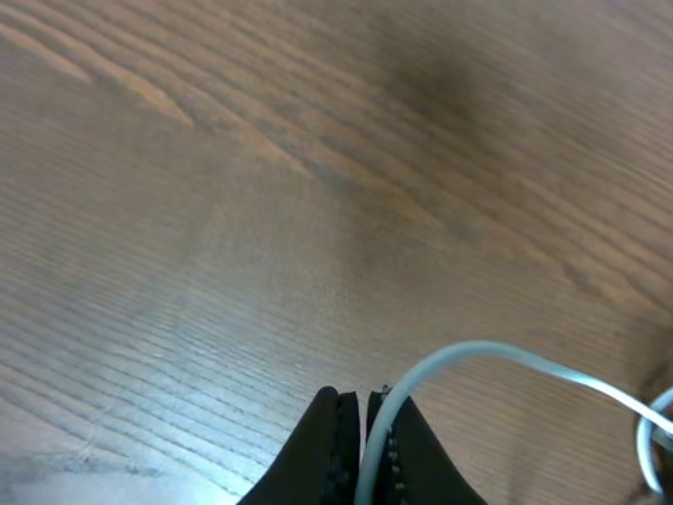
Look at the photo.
Q1. what is distance of the surface at x=534, y=251 to the camera
A1. 27.6 cm.

Q2. i need the depth for the surface at x=638, y=305
A2. 27.8 cm.

Q3. Would you say the surface at x=83, y=121 lies more than 10 cm from where the camera is?
A3. Yes.

